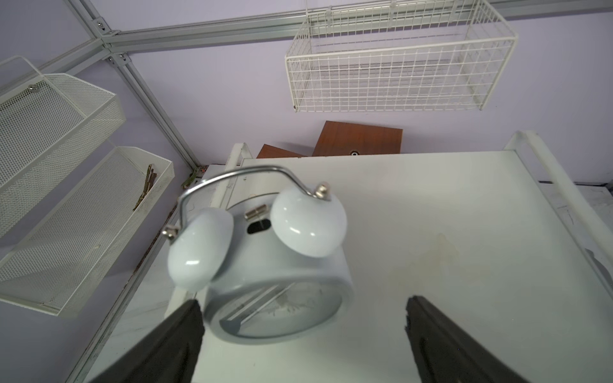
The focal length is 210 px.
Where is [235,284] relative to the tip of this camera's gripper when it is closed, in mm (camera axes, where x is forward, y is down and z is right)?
(-5, -12, -29)

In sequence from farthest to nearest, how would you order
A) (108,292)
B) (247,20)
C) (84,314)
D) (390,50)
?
(108,292), (84,314), (247,20), (390,50)

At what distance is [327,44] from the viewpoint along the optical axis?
415mm

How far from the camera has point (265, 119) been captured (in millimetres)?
587

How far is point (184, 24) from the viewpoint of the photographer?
0.441m

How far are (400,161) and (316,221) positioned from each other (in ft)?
0.565

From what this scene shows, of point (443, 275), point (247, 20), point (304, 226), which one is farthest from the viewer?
point (247, 20)

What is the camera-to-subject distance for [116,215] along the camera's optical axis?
0.528m

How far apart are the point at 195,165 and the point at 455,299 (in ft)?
2.746

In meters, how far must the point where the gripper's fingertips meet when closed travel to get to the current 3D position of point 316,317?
0.046

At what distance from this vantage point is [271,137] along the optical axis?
0.631 m

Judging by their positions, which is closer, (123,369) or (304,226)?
(123,369)

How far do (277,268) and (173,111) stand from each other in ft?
2.319

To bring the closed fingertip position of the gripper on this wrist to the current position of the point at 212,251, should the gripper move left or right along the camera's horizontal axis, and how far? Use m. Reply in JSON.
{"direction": "left", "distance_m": 0.039}

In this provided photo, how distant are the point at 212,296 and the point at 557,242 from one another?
9.38 inches

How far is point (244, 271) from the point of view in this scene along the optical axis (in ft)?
0.300

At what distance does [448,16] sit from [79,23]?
72.6 centimetres

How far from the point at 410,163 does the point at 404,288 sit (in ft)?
0.391

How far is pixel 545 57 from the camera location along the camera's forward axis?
1.190 ft

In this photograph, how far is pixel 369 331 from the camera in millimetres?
145

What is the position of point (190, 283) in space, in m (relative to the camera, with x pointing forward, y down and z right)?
(0.091, 0.038, -0.047)

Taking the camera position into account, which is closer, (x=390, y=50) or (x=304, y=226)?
(x=304, y=226)

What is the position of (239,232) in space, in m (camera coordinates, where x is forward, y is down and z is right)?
(0.103, 0.020, -0.030)

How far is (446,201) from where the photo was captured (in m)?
0.193

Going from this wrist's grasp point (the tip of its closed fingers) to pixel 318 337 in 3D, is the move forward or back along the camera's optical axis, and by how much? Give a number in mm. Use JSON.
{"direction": "forward", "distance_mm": 53}

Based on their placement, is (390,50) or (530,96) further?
(530,96)

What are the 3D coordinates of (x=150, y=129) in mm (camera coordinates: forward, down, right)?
(640, -160, -452)
